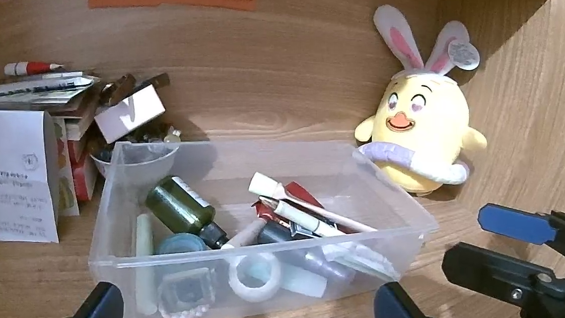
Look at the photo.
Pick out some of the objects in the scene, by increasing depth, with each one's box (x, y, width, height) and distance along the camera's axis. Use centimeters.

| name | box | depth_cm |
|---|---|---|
| white tube | [135, 213, 23, 102] | 17.9 |
| white tape roll | [229, 252, 53, 51] | 18.8 |
| dark green bottle | [145, 176, 84, 73] | 25.6 |
| white tube | [273, 201, 74, 36] | 25.7 |
| white bowl | [92, 143, 85, 42] | 29.7 |
| small white box | [95, 86, 70, 58] | 29.8 |
| yellow plush toy | [355, 5, 131, 190] | 34.9 |

